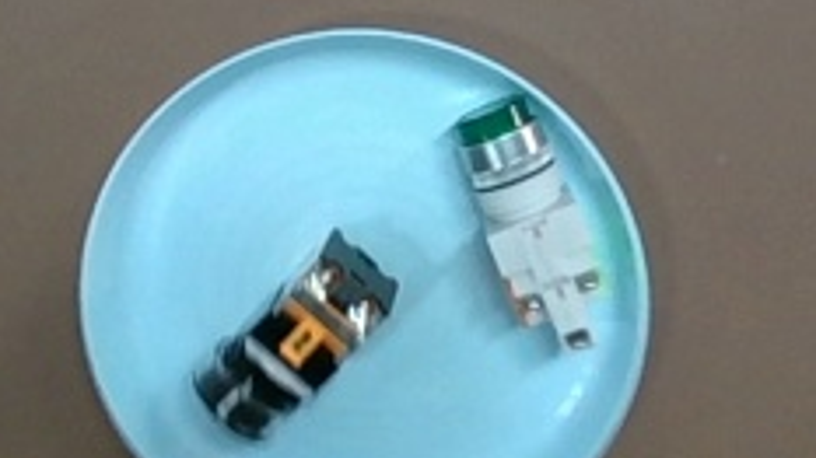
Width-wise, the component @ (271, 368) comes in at 2.8 centimeters.
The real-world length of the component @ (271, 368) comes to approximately 7.0 centimeters.
